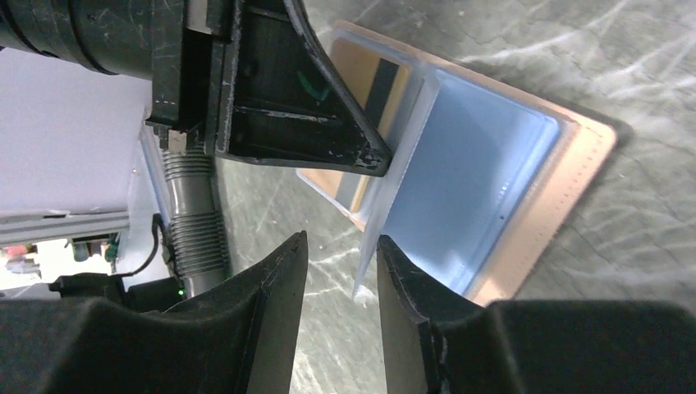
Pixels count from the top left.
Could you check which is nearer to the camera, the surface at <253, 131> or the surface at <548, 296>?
surface at <548, 296>
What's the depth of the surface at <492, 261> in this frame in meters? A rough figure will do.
0.15
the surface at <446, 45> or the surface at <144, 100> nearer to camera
surface at <446, 45>
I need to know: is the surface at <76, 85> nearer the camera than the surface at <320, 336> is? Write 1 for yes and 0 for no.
0
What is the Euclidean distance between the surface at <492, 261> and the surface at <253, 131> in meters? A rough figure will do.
0.12
